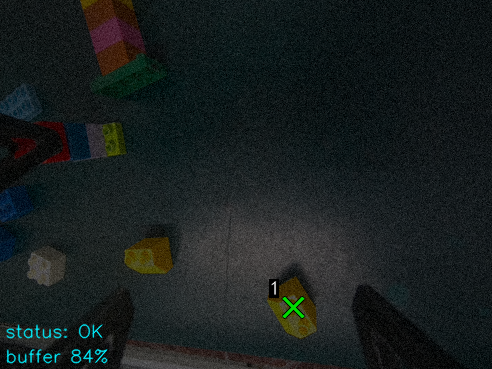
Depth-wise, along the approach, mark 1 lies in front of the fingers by 59 millimeters.
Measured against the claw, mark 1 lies right.
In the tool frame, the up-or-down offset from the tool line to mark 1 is 87 millimeters down.
